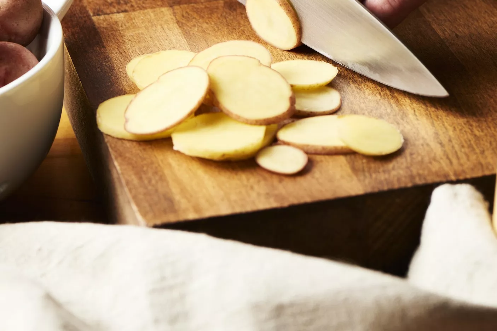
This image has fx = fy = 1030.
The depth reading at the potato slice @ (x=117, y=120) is 56.9 cm.
